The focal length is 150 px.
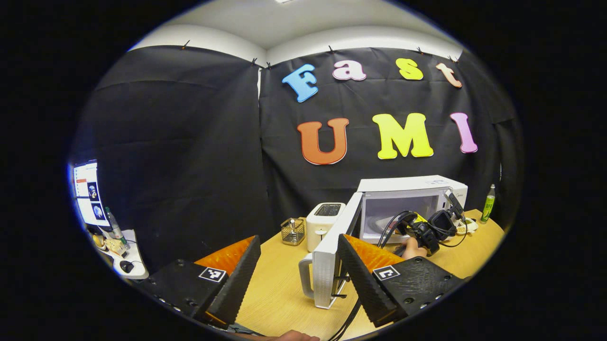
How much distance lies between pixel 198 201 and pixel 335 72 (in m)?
1.268

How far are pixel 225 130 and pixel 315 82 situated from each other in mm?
710

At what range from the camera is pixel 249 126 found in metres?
0.941

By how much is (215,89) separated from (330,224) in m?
1.083

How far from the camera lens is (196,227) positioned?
2.068 ft

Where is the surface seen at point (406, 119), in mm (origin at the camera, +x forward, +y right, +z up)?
(696, 619, 366)

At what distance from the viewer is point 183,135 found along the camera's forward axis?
0.615 metres

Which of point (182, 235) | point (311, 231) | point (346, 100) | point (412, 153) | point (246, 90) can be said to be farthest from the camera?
point (246, 90)

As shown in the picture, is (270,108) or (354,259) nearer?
(354,259)

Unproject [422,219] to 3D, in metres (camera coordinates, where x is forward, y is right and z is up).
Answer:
(0.255, 0.278, -0.123)

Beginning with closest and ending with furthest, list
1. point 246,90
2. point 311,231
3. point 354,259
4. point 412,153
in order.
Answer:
1. point 354,259
2. point 311,231
3. point 412,153
4. point 246,90

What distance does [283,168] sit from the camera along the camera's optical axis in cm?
98.7

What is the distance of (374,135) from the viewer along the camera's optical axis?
2.576 feet

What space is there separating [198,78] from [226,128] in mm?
486

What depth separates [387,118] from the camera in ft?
2.446

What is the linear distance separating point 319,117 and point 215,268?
97.0 cm

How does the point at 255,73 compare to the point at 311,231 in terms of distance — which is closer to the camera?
the point at 311,231

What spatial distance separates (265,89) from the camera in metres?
1.027

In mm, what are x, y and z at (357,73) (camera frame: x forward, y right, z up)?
(776, 375, 773)

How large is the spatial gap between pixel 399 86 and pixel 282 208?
1.232 meters

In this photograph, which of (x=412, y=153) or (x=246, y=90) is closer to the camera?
(x=412, y=153)

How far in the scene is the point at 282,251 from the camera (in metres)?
0.510

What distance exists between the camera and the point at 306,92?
0.921 m
